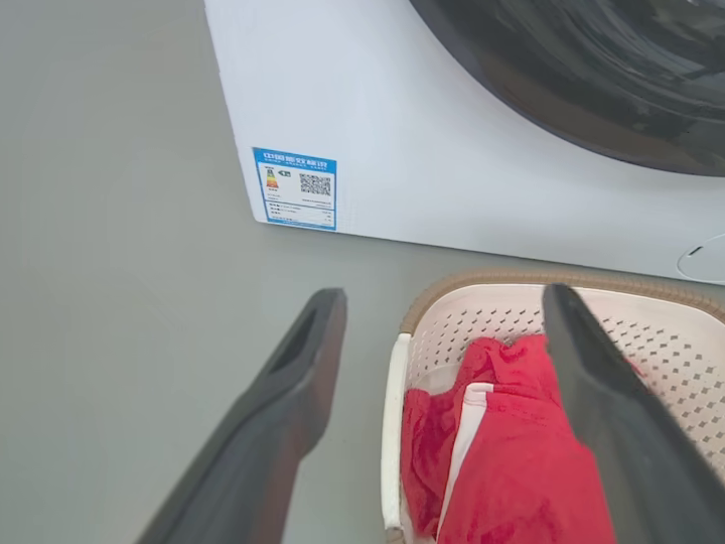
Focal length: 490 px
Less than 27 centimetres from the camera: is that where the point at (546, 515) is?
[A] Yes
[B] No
[B]
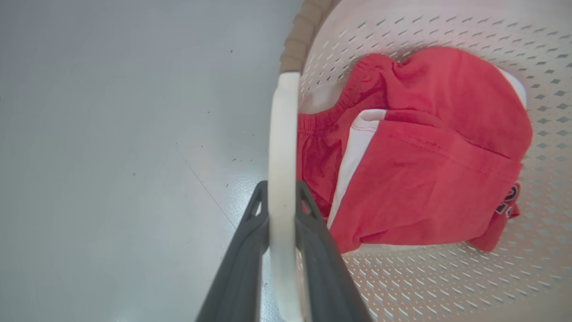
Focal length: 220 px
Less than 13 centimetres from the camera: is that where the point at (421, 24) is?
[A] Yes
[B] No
[B]
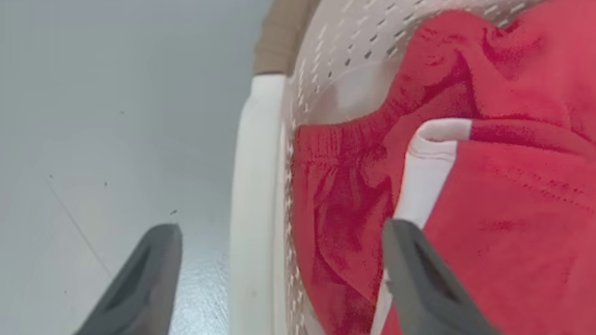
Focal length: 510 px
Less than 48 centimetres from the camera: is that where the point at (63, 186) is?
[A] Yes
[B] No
[A]
